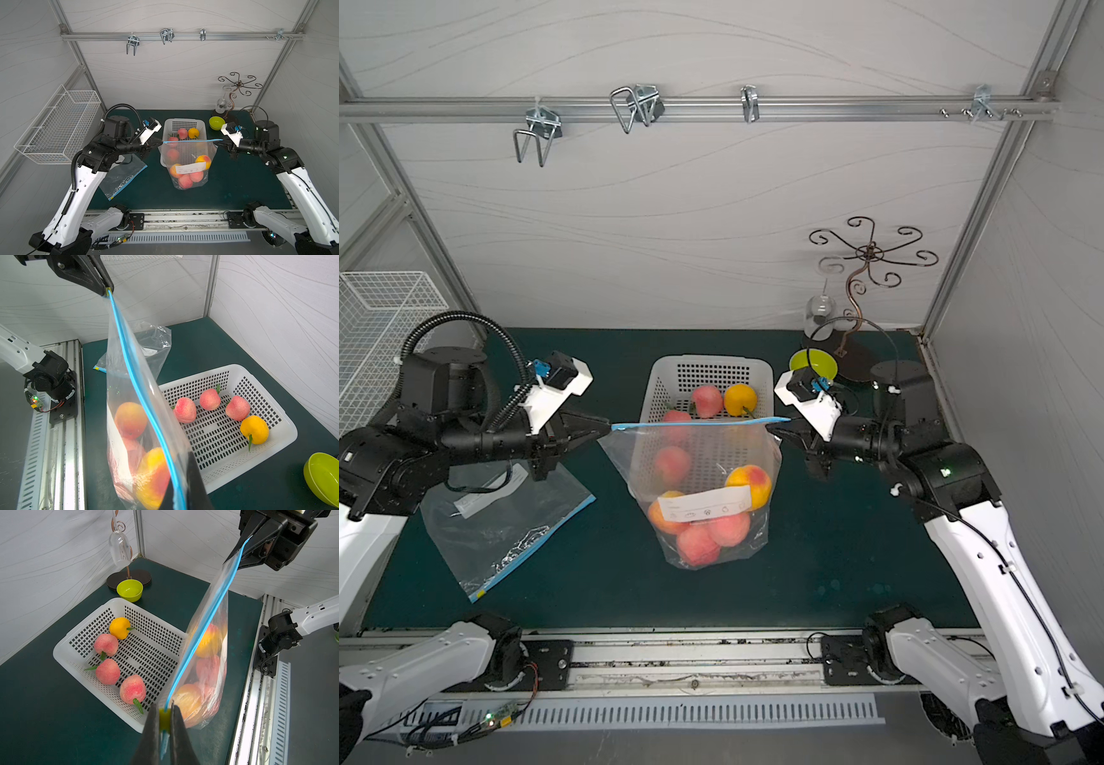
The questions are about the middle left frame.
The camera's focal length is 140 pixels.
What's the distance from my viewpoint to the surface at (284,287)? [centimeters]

I'd estimate 48 cm.

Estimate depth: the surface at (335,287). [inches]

About 14 in from the camera.

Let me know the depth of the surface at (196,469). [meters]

It's about 0.08 m away.

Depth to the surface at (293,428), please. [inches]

14 in from the camera.

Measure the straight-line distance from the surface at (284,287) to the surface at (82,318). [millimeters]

~835 mm

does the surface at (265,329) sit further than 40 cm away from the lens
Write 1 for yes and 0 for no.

1

